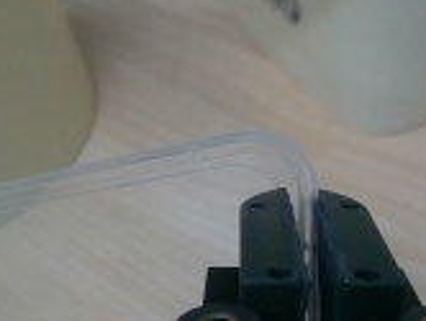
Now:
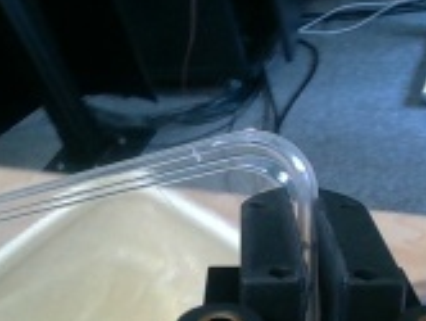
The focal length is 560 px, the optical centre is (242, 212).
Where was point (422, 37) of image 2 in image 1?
out of view
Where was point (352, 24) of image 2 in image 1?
out of view
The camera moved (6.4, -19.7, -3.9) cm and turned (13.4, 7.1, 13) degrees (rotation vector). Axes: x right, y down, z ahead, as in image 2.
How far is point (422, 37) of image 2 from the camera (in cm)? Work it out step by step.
Same point in image 1: out of view, so can't triangulate
Depth: about 174.8 cm
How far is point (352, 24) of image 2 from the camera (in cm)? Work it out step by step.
Same point in image 1: out of view, so can't triangulate
Depth: about 190.9 cm
